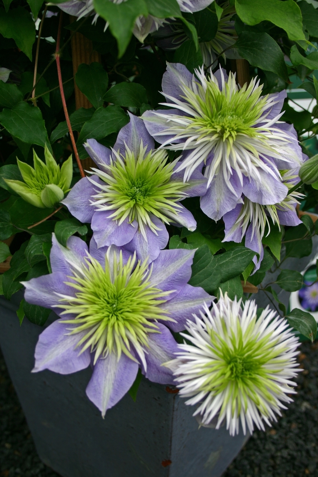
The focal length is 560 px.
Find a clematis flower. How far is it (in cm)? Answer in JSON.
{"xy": [112, 314], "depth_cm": 40.3}
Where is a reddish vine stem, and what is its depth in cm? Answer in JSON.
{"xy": [63, 96], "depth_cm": 44.4}
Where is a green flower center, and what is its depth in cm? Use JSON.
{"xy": [114, 305], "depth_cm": 40.4}
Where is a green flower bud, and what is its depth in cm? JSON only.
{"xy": [43, 181], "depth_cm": 42.2}
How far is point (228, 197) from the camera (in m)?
0.435
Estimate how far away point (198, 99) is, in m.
0.436
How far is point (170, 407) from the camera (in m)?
0.524
